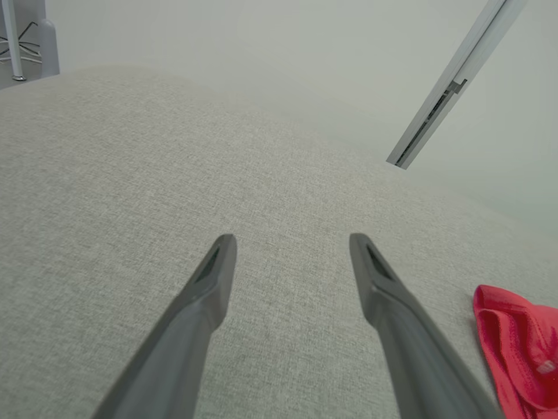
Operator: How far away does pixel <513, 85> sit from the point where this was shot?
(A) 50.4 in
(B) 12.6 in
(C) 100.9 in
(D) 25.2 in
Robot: (D) 25.2 in
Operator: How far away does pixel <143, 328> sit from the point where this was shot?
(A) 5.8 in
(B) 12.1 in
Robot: (A) 5.8 in
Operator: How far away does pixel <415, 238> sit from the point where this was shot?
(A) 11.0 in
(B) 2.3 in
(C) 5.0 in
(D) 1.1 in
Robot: (A) 11.0 in
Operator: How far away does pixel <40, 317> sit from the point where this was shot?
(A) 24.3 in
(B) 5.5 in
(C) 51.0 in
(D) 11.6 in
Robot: (B) 5.5 in
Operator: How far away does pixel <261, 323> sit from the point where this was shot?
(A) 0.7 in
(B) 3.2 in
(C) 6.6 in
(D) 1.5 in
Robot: (C) 6.6 in
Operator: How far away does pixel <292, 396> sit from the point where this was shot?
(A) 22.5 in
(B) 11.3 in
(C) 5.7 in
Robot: (C) 5.7 in
